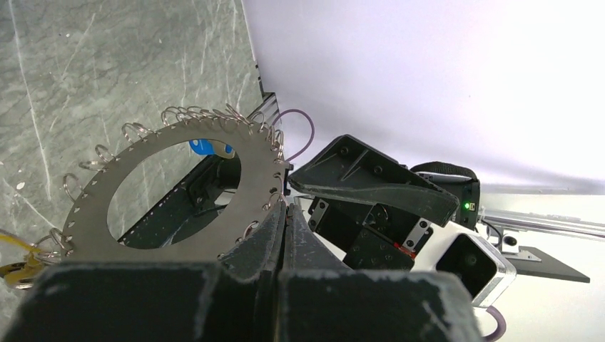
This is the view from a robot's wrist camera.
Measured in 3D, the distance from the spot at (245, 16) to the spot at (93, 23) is 14.0 inches.
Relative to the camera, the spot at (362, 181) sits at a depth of 8.6 inches.
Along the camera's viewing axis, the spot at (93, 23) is 14.4 inches out.
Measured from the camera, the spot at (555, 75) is 23.0 inches away.
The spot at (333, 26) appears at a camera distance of 26.0 inches.
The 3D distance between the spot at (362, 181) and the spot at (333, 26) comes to 21.6 inches.
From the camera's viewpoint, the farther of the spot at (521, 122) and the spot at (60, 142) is the spot at (521, 122).
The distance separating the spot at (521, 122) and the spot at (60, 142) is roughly 31.8 inches.
